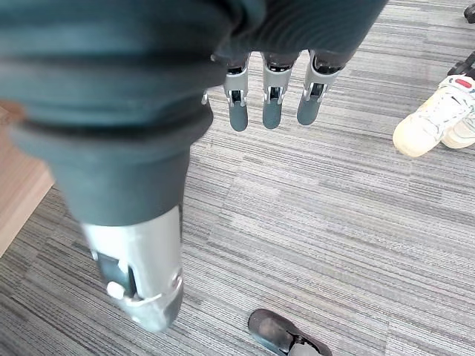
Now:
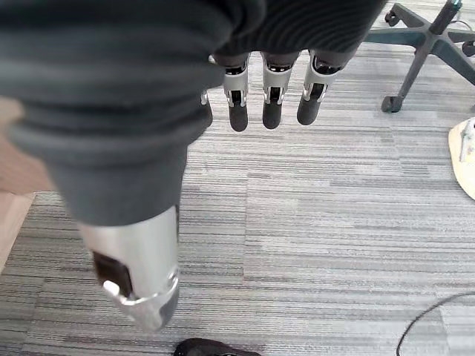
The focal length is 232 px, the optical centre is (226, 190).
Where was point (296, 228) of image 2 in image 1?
[268, 215]
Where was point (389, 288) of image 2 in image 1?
[338, 298]
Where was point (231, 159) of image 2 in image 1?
[235, 140]
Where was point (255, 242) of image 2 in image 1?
[228, 216]
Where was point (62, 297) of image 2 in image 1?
hidden
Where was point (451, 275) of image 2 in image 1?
[418, 312]
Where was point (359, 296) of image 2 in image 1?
[303, 294]
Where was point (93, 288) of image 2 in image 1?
hidden
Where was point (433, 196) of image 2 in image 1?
[433, 225]
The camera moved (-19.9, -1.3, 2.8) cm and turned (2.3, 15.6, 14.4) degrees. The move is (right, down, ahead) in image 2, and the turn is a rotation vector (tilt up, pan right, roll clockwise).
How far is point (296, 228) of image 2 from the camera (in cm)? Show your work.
Same point in image 1: (268, 215)
Lens distortion: small
Without the rotation = (268, 215) rotated by (-2.3, -15.6, -14.4) degrees = (211, 221)
Disparity in x = 211 - 296 = -85 px
Pixels from centre = 211 - 226 = -15 px
Depth = (focal length * move right - pixels from centre * move ahead) / disparity = (232 * (-19.9) - (-15) * 2.8) / (-85) = (-4616.8 - (-42)) / (-85) = -4574.8 / (-85) = 53.8 cm
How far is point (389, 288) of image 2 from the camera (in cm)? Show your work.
Same point in image 1: (338, 298)
Lens distortion: small
Without the rotation = (338, 298) rotated by (-2.3, -15.6, -14.4) degrees = (291, 277)
Disparity in x = 291 - 389 = -98 px
Pixels from centre = 291 - 226 = 65 px
Depth = (focal length * move right - pixels from centre * move ahead) / disparity = (232 * (-19.9) - 65 * 2.8) / (-98) = (-4616.8 - 182) / (-98) = -4798.8 / (-98) = 49.0 cm
